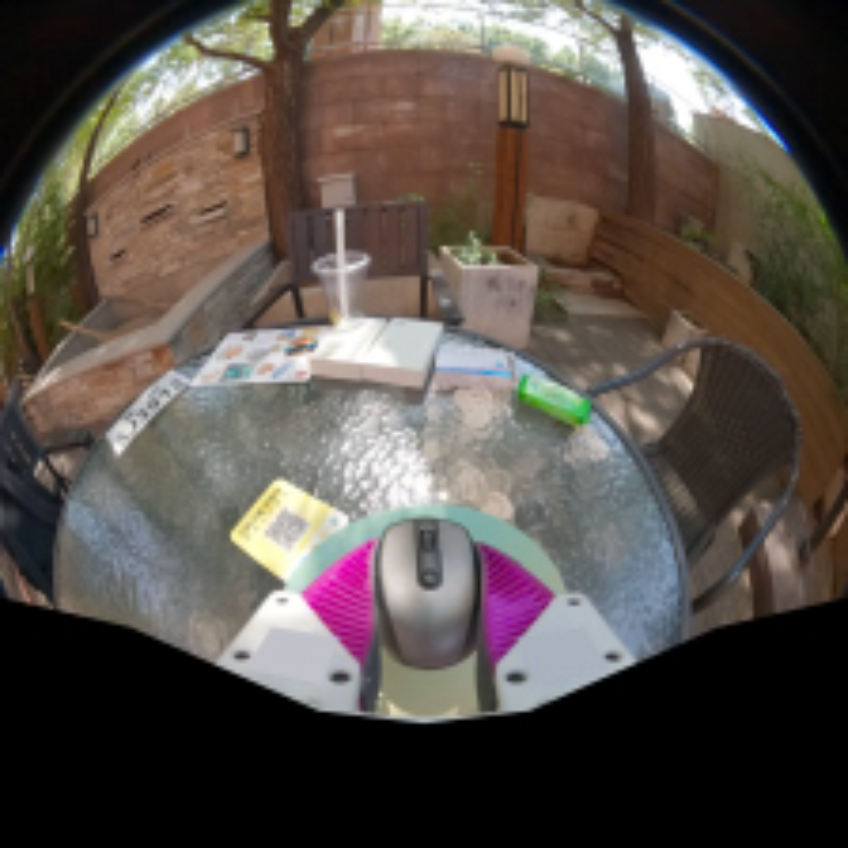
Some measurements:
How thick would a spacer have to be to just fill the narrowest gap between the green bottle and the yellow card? 9.4 in.
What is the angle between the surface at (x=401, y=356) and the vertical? 88 deg.
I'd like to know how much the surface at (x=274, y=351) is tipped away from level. 1 deg.
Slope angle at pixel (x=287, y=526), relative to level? 0 deg.
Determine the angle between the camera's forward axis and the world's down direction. 45 deg.
